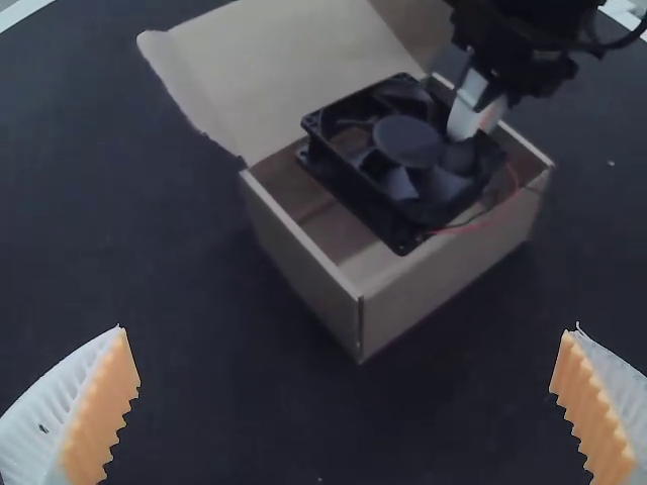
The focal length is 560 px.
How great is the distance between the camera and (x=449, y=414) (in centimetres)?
35.1

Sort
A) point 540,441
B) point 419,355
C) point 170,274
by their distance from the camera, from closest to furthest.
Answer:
point 540,441, point 419,355, point 170,274

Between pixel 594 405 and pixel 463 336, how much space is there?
0.923ft

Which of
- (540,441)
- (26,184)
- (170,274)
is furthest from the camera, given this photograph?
(26,184)

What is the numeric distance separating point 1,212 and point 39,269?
0.349 feet

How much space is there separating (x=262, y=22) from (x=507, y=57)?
0.204 m

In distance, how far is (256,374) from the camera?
14.60 inches

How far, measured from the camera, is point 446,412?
0.352 metres

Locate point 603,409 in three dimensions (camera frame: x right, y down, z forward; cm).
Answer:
(5.3, 3.2, 10.0)

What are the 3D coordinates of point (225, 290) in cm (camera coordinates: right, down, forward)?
(-9.2, 2.8, 40.8)

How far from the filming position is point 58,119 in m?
0.535

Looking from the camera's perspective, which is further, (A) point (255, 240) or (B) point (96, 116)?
(B) point (96, 116)

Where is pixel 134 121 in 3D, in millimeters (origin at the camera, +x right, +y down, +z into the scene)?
(-219, -134, 521)

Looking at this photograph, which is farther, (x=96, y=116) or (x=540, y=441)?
(x=96, y=116)

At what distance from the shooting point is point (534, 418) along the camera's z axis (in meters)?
0.345

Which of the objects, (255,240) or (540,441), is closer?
(540,441)

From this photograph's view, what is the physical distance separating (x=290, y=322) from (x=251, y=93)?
164 mm

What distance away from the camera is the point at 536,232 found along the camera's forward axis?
43.2 centimetres

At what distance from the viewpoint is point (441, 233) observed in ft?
1.037

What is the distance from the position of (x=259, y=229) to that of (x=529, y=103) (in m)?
0.307

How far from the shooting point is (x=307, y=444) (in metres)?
0.342

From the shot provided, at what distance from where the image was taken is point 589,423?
0.106 m

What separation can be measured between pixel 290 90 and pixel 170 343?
0.200 meters
